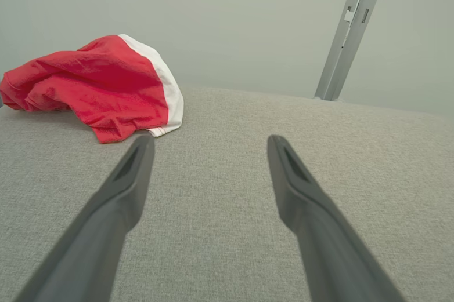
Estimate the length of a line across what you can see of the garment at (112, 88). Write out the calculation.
Actual span ≈ 22.6 cm
Opposite edges: (3, 101), (175, 81)
Apparent span = √((175 - 3)² + (101 - 81)²) = 173 px
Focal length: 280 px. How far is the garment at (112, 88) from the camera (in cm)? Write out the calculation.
Depth = focal length × actual span / apparent span = 280 × 22.6 / 173 = 36.6 cm
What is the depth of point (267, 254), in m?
0.23
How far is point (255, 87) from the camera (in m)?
0.84
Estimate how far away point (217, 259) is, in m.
0.23
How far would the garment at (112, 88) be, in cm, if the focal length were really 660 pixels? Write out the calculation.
Depth = focal length × actual span / apparent span = 660 × 22.6 / 173 = 86.2 cm
